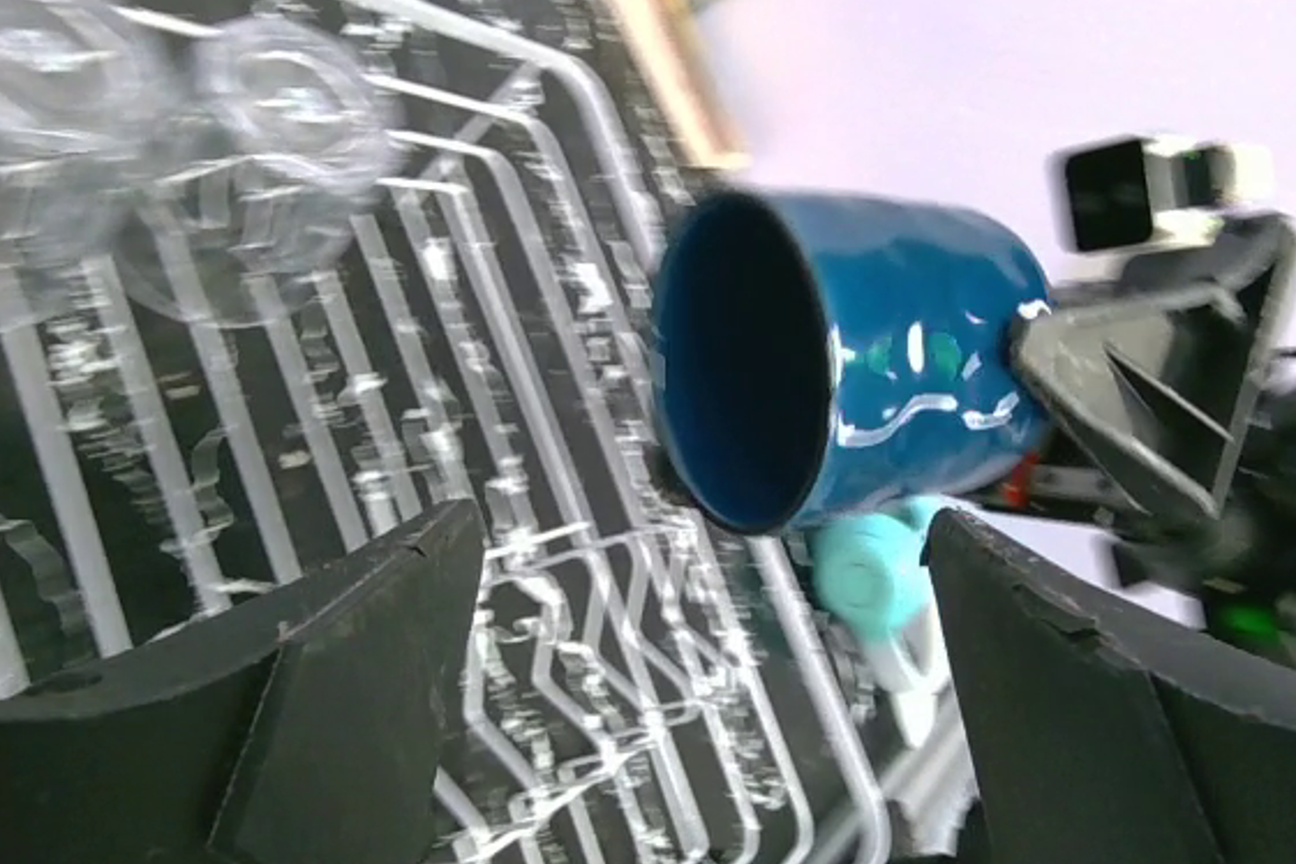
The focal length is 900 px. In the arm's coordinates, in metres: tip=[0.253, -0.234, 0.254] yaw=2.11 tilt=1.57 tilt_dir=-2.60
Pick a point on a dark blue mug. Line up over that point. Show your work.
Dark blue mug: pixel (832, 329)
Where the gripper would land: (59, 804)
Gap right in the image ≈ 0.022 m
Gap up in the image ≈ 0.058 m
Image right, in the arm's axes = (cos(yaw), sin(yaw)) = (cos(2.11), sin(2.11)) = (-0.513, 0.858)
Image up, in the arm's axes = (-sin(yaw), cos(yaw)) = (-0.858, -0.513)
Move = gap right × image right + gap up × image up = 0.022 × (-0.513, 0.858) + 0.058 × (-0.858, -0.513) = (-0.061, -0.011) m
Goal = tip + move = (0.253, -0.234) + (-0.061, -0.011) = (0.192, -0.245) m
Length of the move = √((-0.061)² + (-0.011)²) = 0.062 m
Already lined up (within 0.02 m)? 0.062 ≥ 0.02, so no
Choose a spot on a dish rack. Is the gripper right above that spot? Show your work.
Dish rack: pixel (652, 777)
Where the gripper would land: (59, 804)
Gap right in the image ≈ 0.255 m
Gap up in the image ≈ 0.078 m
Image right, in the arm's axes = (cos(yaw), sin(yaw)) = (cos(2.11), sin(2.11)) = (-0.513, 0.858)
Image up, in the arm's axes = (-sin(yaw), cos(yaw)) = (-0.858, -0.513)
Move = gap right × image right + gap up × image up = 0.255 × (-0.513, 0.858) + 0.078 × (-0.858, -0.513) = (-0.198, 0.179) m
Goal = tip + move = (0.253, -0.234) + (-0.198, 0.179) = (0.055, -0.055) m
Length of the move = √((-0.198)² + 0.179²) = 0.267 m
Lined up (within 0.02 m)? 0.267 ≥ 0.02, so no
